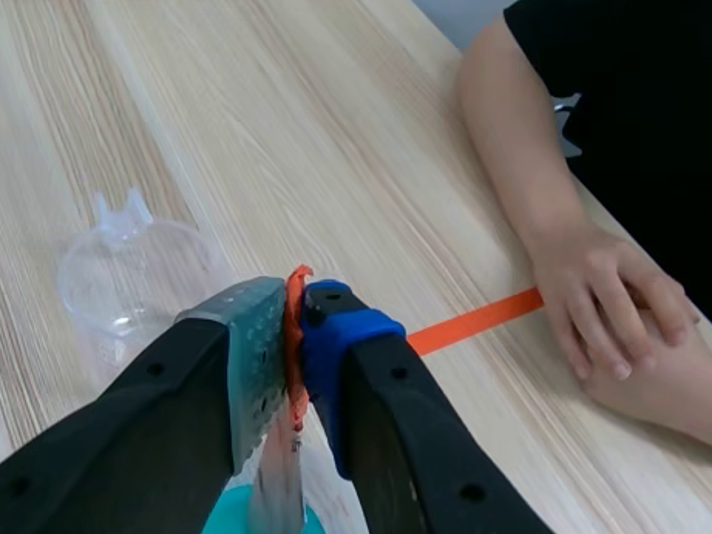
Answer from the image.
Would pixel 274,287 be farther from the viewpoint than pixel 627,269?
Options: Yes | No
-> No
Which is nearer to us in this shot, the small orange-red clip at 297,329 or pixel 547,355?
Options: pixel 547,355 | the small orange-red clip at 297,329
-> the small orange-red clip at 297,329
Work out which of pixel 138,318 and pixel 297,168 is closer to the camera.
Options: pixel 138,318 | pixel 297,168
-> pixel 138,318
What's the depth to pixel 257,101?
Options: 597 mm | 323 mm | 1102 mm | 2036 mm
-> 597 mm
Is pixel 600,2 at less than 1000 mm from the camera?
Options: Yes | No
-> Yes
